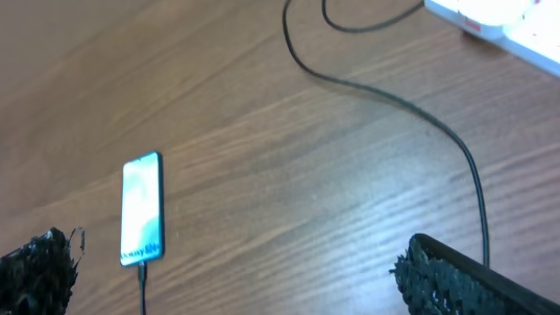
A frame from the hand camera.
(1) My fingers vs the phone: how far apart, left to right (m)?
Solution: Left by 0.143 m.
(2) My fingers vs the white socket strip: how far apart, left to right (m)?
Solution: Right by 0.271 m.
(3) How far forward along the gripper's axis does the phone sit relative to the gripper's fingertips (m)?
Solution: 0.297 m.
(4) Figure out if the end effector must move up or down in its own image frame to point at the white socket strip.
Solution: Up.
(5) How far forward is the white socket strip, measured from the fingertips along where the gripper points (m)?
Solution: 0.272 m.
